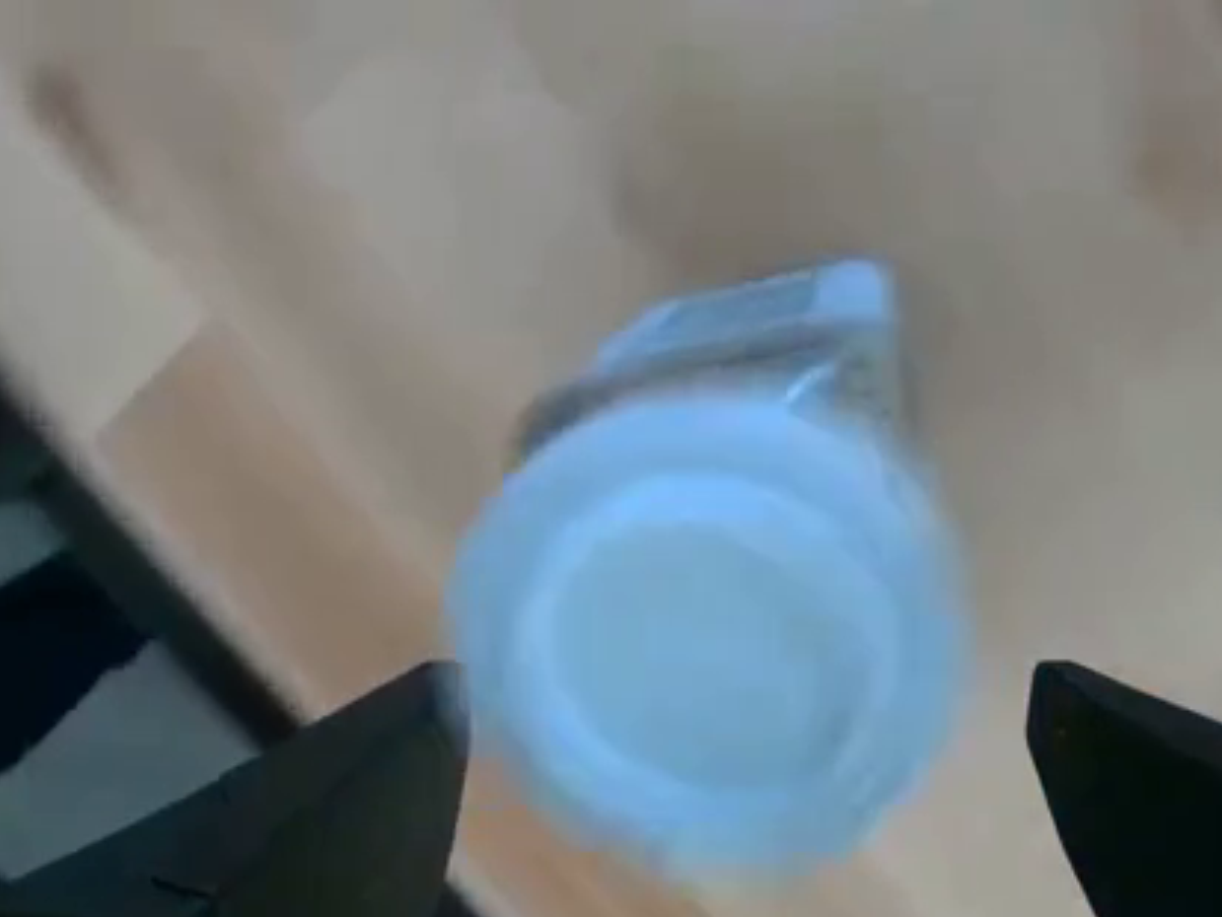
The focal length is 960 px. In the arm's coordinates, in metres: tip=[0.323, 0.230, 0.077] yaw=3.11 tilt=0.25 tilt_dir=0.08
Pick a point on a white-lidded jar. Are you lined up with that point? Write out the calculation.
White-lidded jar: pixel (705, 634)
Spot straight below the gripper: (756, 700)
Error right in the image ≈ -0.002 m
Error up in the image ≈ 0.018 m
Image right, in the arm's axes = (cos(yaw), sin(yaw)) = (cos(3.11), sin(3.11)) = (-1.000, 0.032)
Image up, in the arm's axes = (-sin(yaw), cos(yaw)) = (-0.032, -1.000)
Move = error right × image right + error up × image up = -0.002 × (-1.000, 0.032) + 0.018 × (-0.032, -1.000) = (0.001, -0.018) m
Goal = tip + move = (0.323, 0.230) + (0.001, -0.018) = (0.324, 0.212) m
Distance to move = √(0.001² + (-0.018)²) = 0.018 m
Lined up (within 0.02 m)? 0.018 < 0.02, so yes
